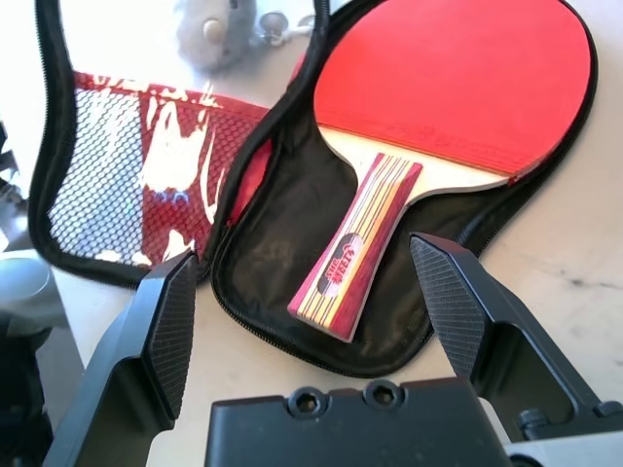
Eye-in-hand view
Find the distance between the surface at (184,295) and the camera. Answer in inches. about 4.2 inches
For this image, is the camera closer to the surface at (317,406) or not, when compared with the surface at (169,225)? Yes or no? yes
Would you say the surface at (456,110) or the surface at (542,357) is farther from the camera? the surface at (456,110)
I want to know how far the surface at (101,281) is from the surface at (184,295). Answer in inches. about 5.8 inches
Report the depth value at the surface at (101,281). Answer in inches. about 8.9 inches
